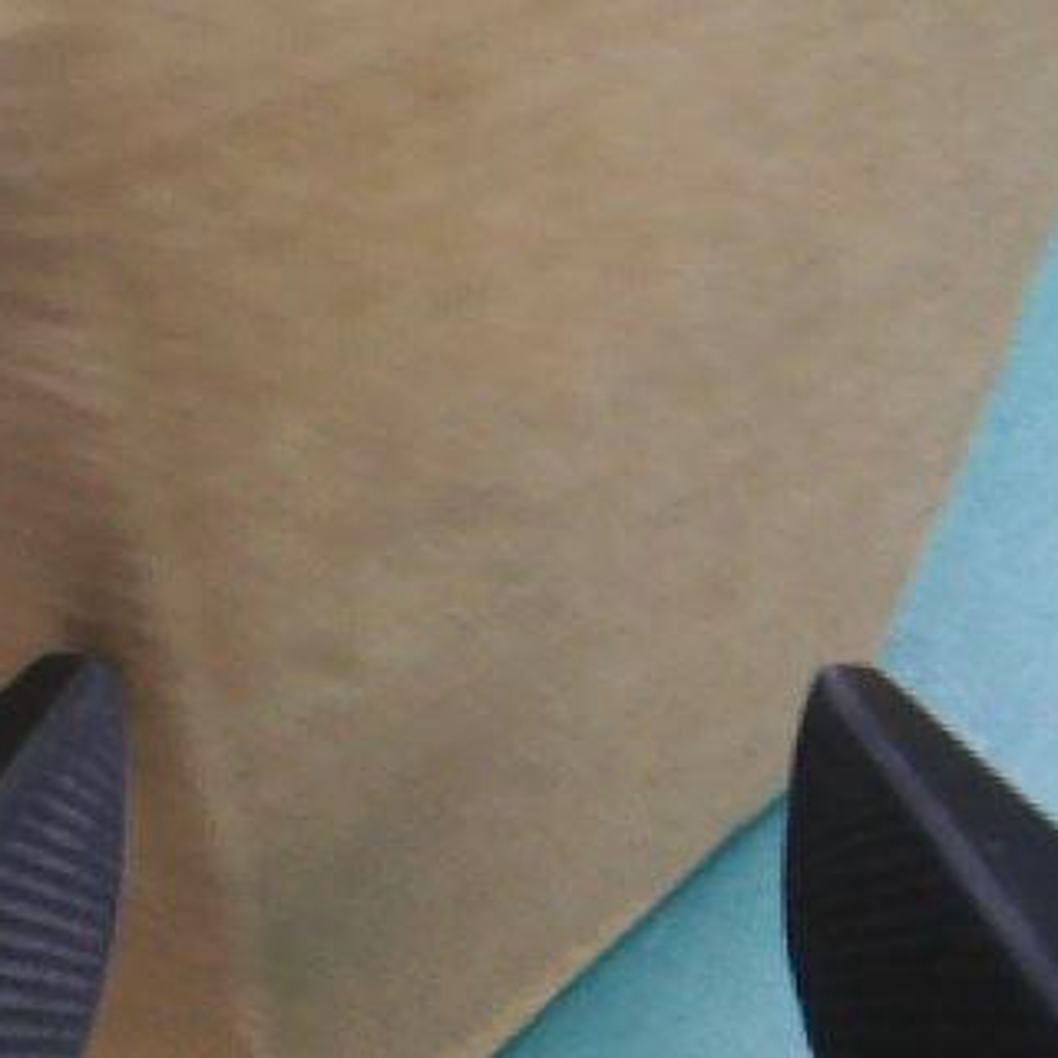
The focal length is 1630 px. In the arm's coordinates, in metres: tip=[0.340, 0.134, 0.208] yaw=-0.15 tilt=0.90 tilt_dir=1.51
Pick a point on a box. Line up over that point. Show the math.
Box: at (378, 243)
Where the gripper would land: (526, 1025)
Error right in the image ≈ -0.003 m
Error up in the image ≈ 0.027 m
Image right, in the arm's axes = (cos(yaw), sin(yaw)) = (cos(-0.15), sin(-0.15)) = (0.989, -0.149)
Image up, in the arm's axes = (-sin(yaw), cos(yaw)) = (0.149, 0.989)
Move = error right × image right + error up × image up = -0.003 × (0.989, -0.149) + 0.027 × (0.149, 0.989) = (0.001, 0.027) m
New position = tip + move = (0.340, 0.134) + (0.001, 0.027) = (0.341, 0.161) m
Distance to move = √(0.001² + 0.027²) = 0.027 m
Already lined up (within 0.02 m)? 0.027 ≥ 0.02, so no
